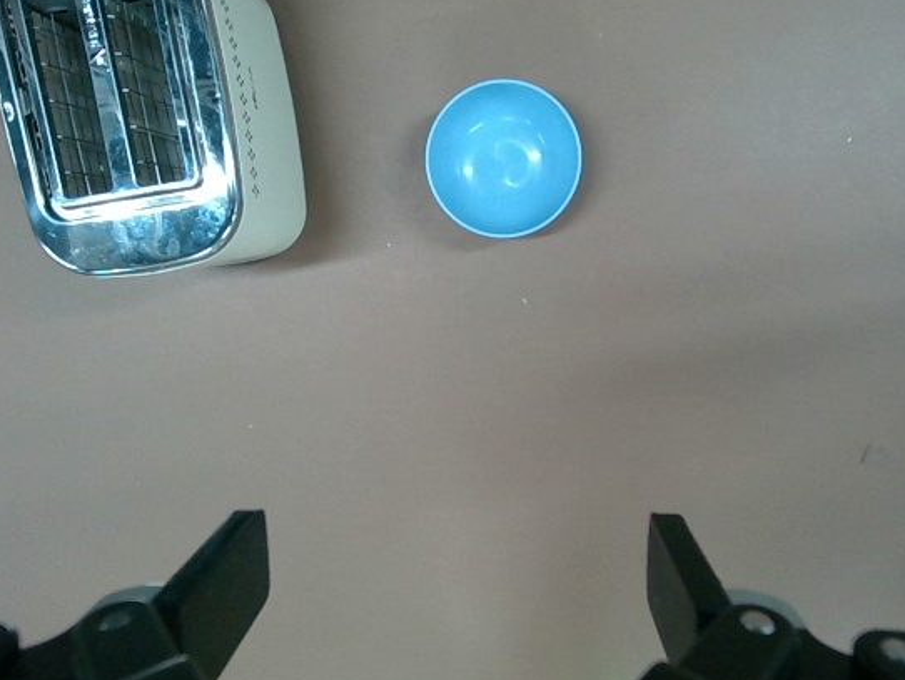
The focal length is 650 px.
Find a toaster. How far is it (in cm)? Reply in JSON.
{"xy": [134, 49], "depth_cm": 45.0}
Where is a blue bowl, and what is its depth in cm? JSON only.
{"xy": [505, 142], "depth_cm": 58.9}
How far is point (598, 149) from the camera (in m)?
0.607
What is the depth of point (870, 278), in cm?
61.7
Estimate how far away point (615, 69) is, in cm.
59.8
